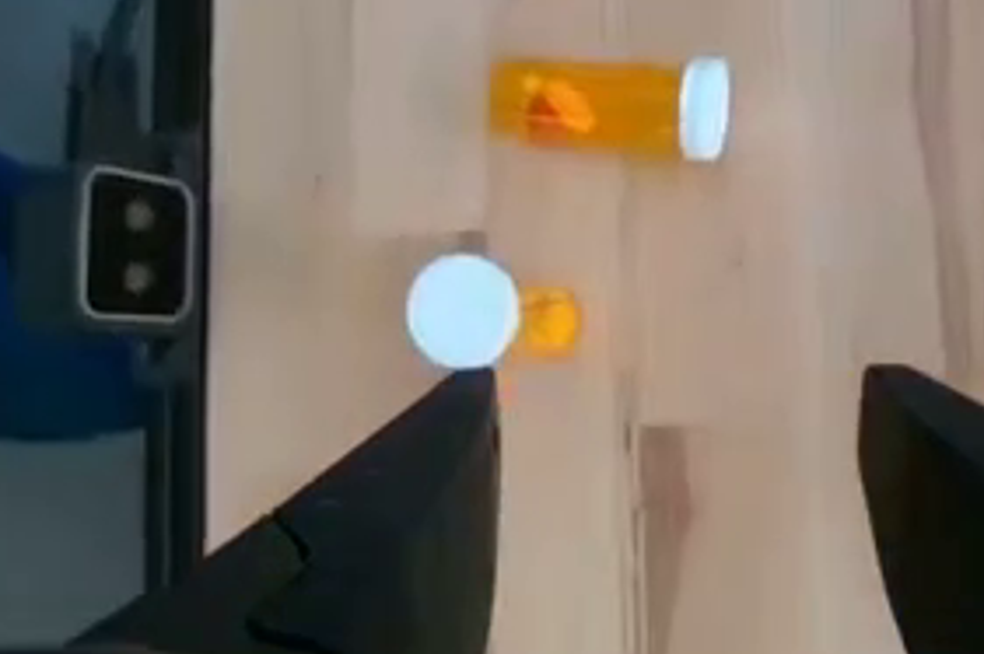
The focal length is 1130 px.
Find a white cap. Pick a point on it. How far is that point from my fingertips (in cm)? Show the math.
Where the fingertips would meet: at (698, 409), depth: about 10.9 cm
White cap: at (463, 306), depth: about 26.3 cm
Forward = object depth - fingertip depth = 26.3 - 10.9 = 15.4 cm
Right of the fingertips: about -3.9 cm
Down from the fingertips: about 0.2 cm
Distance = sqrt(forward^2 + right^2 + down^2) = sqrt(15.4^2 + (-3.9)^2 + 0.2^2) = 15.9 cm
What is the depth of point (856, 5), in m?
0.305
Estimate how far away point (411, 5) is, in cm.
34.4
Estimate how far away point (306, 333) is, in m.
0.341
